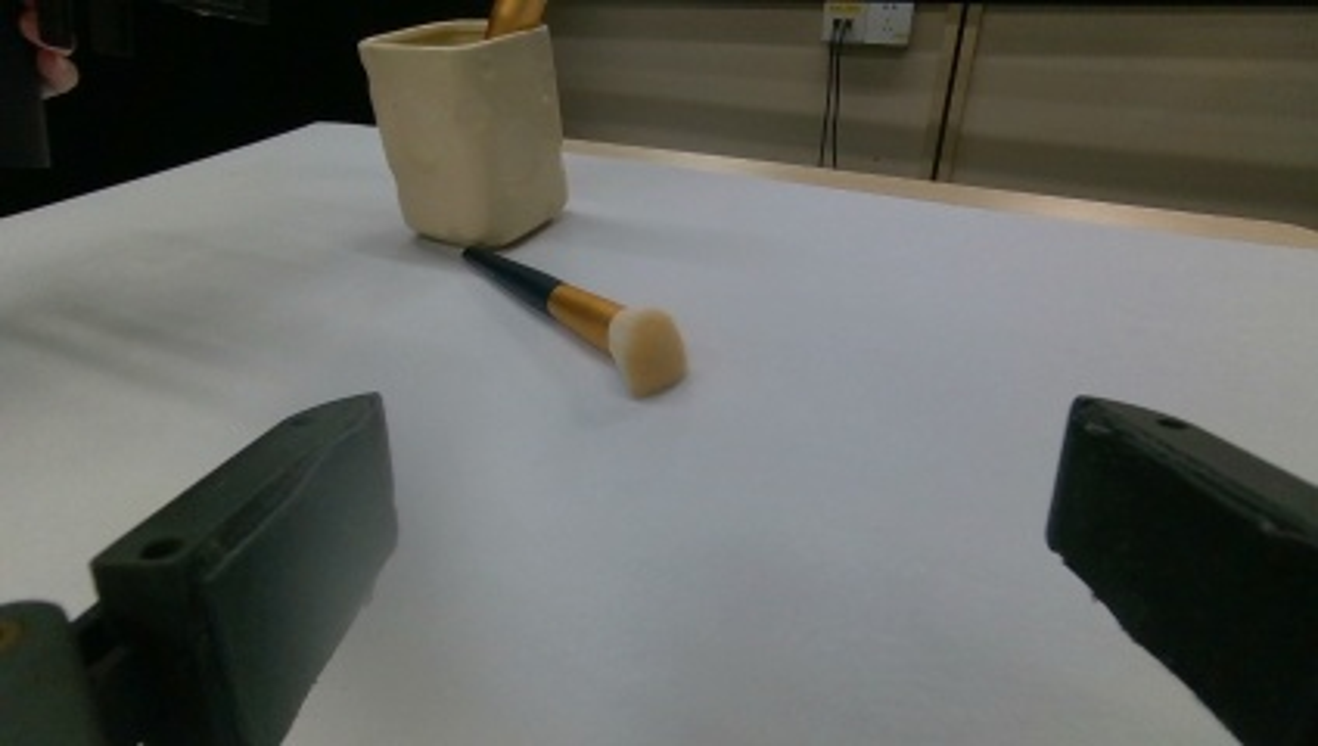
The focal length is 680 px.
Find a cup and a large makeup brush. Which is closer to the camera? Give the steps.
Cup: at (464, 85), depth ≈ 32.9 cm
Large makeup brush: at (632, 334), depth ≈ 26.2 cm
Depths: 26.2 < 32.9
Closer: large makeup brush
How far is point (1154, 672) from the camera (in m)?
0.16
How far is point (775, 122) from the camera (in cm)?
151.6
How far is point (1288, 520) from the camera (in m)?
0.06
